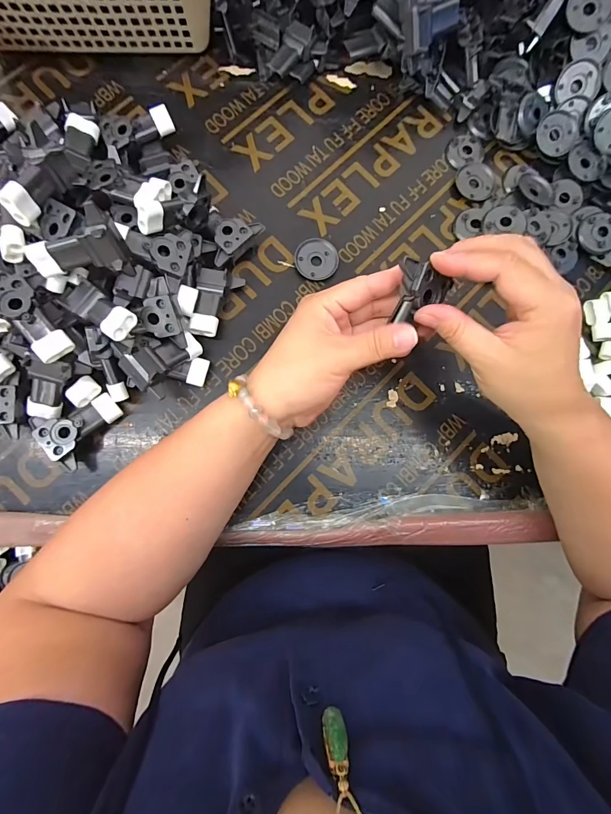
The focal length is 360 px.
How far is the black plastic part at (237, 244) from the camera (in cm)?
35.1
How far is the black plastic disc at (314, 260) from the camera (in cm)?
36.7
